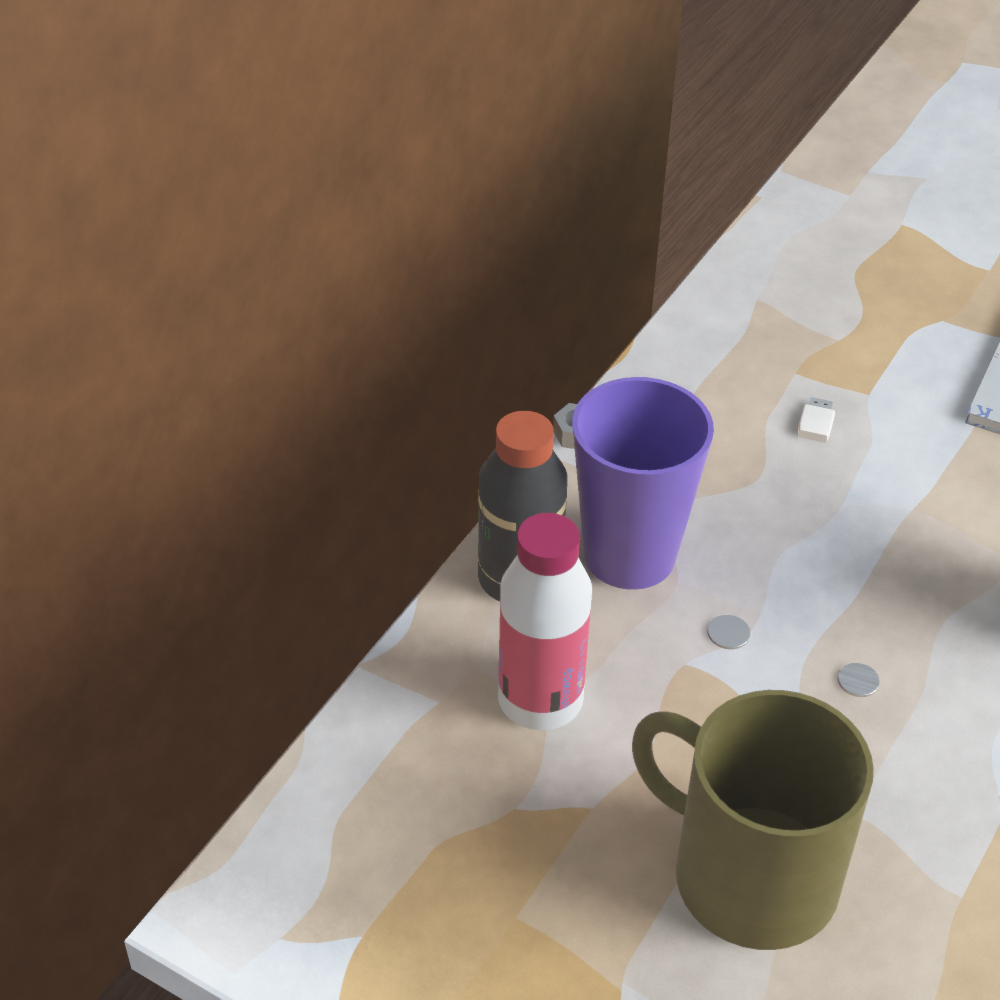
Weighing the plug at (816,420) against the bottle at (516,491) for camera distance, the nearer is the bottle.
The camera sees the coin at (729,632) at a depth of 97.6 cm.
Seen from the camera, pixel (670,587) lies at a depth of 100.1 cm.
With pixel (162,210) set to zero depth, pixel (638,131) sits at 69.1 cm.
